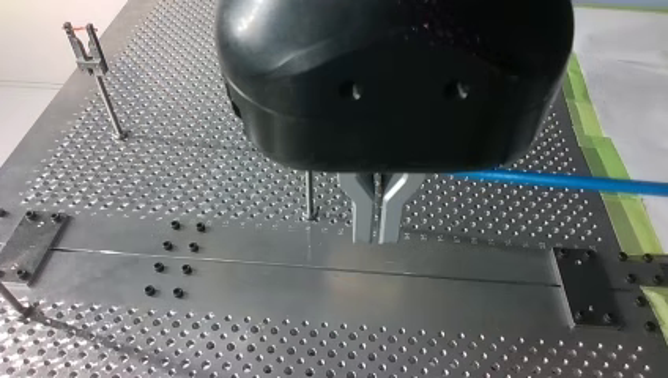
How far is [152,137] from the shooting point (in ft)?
2.227

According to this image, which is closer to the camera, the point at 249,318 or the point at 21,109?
the point at 249,318

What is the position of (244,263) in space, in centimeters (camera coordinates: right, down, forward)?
(-10.5, 7.3, 54.1)

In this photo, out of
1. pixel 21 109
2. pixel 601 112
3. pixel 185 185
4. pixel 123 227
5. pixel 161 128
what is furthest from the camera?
pixel 21 109

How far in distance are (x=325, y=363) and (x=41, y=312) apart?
0.296 m

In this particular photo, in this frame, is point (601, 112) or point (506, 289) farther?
point (601, 112)

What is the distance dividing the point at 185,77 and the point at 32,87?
57.71 inches

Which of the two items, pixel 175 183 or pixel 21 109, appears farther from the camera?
pixel 21 109

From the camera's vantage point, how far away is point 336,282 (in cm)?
52.6

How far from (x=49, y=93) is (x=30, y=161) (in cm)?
144.1

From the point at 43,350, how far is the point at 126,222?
164mm

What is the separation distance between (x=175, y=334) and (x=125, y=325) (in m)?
0.054

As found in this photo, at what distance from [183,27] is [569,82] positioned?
685 mm

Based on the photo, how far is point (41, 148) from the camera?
2.154 feet

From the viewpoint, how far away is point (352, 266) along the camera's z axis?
1.773 ft

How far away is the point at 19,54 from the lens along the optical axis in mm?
1767

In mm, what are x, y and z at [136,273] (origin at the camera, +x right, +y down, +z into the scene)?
(-221, 81, 527)

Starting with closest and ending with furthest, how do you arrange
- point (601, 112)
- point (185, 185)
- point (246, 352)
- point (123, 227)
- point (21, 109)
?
point (246, 352)
point (123, 227)
point (185, 185)
point (601, 112)
point (21, 109)

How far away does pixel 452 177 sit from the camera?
2.111ft

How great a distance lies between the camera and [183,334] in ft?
1.585

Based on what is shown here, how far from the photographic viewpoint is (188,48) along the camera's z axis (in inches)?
33.00

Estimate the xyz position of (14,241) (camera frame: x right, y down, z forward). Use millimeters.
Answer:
(-367, 48, 545)

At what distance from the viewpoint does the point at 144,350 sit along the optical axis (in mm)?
468
